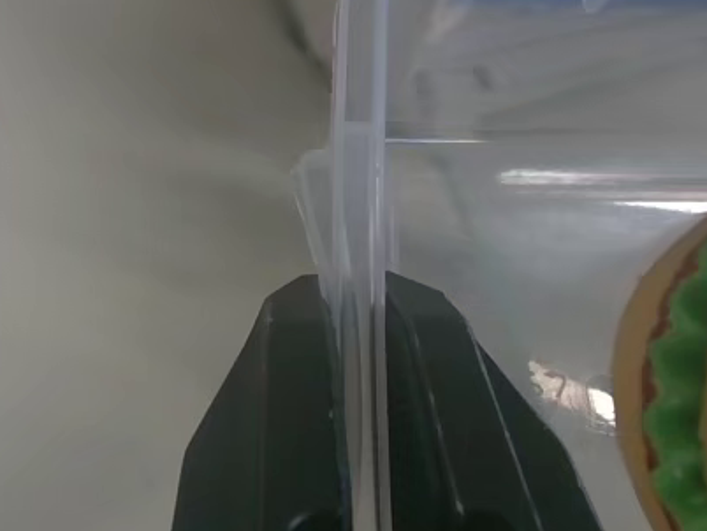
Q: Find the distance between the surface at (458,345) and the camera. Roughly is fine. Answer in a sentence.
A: The camera is separated from the surface at (458,345) by 79 mm.
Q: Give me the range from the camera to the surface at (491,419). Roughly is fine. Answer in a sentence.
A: The surface at (491,419) appears at a camera distance of 69 mm.
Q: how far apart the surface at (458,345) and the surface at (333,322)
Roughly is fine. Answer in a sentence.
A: The surface at (458,345) and the surface at (333,322) are 15 mm apart.
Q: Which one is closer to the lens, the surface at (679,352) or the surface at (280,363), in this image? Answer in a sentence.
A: Looking at the surface at (679,352) and the surface at (280,363), what sits nearer the lens is the surface at (280,363).
